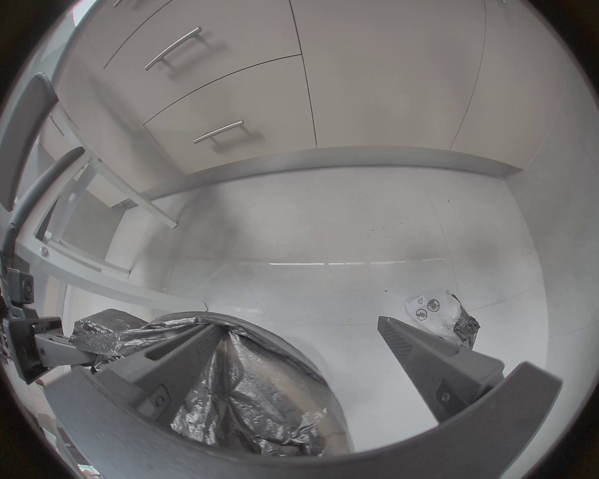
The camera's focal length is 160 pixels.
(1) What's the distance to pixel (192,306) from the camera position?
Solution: 0.329 metres.
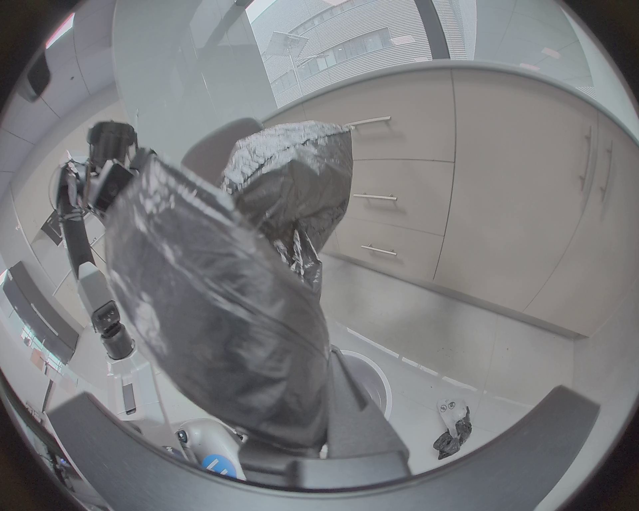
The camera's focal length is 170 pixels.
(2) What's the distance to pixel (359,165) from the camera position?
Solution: 0.501 metres.
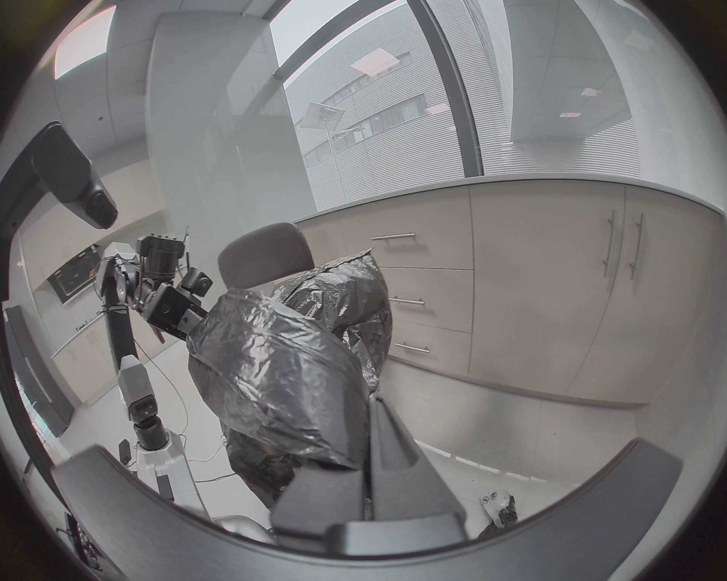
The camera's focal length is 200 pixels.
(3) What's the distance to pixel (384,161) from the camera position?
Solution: 0.967 metres.
